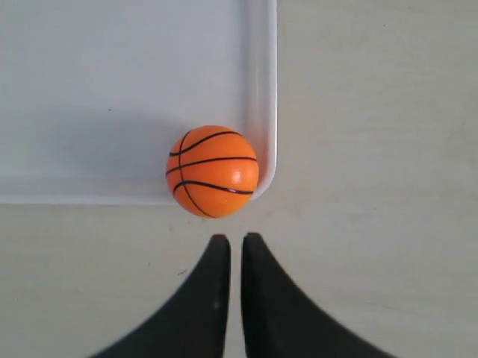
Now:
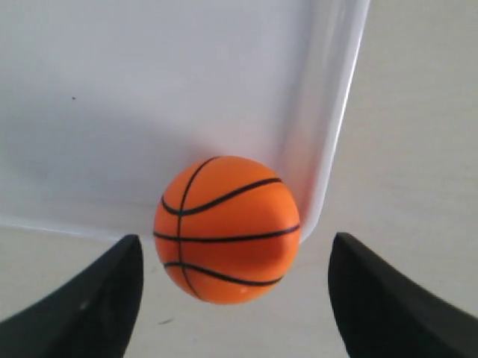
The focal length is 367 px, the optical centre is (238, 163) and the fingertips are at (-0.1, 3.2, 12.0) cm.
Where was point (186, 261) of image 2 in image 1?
[185, 179]
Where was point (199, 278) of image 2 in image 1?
[195, 190]
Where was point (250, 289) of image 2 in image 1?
[229, 199]
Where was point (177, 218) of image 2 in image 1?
[178, 157]
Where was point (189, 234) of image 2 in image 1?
[185, 162]
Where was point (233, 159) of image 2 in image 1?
[208, 125]
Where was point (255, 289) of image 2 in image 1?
[232, 199]
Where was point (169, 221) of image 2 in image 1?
[174, 160]
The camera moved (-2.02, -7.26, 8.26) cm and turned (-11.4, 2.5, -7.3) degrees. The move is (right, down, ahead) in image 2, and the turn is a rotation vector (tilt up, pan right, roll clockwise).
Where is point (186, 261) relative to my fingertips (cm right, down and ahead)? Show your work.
Match in image 1: (185, 179)
Lens distortion: small
Corrected for the turn = (185, 179) rotated by (11.4, -2.5, 7.3) degrees = (171, 97)
Disparity in y = 97 - 261 = -164 px
Pixels from centre = 97 - 163 = -66 px
Depth = (focal length * move down - pixels from centre * move ahead) / disparity = (367 * (-7.26) - (-66) * 8.26) / (-164) = (-2664.42 - (-545.16)) / (-164) = -2119.26 / (-164) = 12.9 cm
Right of the camera = (x - centre x) * depth / focal length = (186 - 238) * 12.9 / 367 = -1.8 cm
Down from the camera = (y - centre y) * depth / focal length = (261 - 163) * 12.9 / 367 = 3.4 cm
From the fingertips = (right, down, depth) - fingertips = (-1.8, 3.4, 12.9) - (-0.1, 3.2, 12.0) = (-1.7, 0.2, 0.9) cm
Is that point where the fingertips would close? maybe
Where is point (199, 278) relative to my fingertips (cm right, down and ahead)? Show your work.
Match in image 1: (195, 190)
Lens distortion: small
Corrected for the turn = (195, 190) rotated by (11.4, -2.5, 7.3) degrees = (180, 110)
Disparity in y = 110 - 278 = -168 px
Pixels from centre = 110 - 163 = -53 px
Depth = (focal length * move down - pixels from centre * move ahead) / disparity = (367 * (-7.26) - (-53) * 8.26) / (-168) = (-2664.42 - (-437.78)) / (-168) = -2226.64 / (-168) = 13.3 cm
Right of the camera = (x - centre x) * depth / focal length = (199 - 238) * 13.3 / 367 = -1.4 cm
Down from the camera = (y - centre y) * depth / focal length = (278 - 163) * 13.3 / 367 = 4.2 cm
From the fingertips = (right, down, depth) - fingertips = (-1.4, 4.2, 13.3) - (-0.1, 3.2, 12.0) = (-1.3, 1.0, 1.3) cm
Is that point where the fingertips would close? maybe
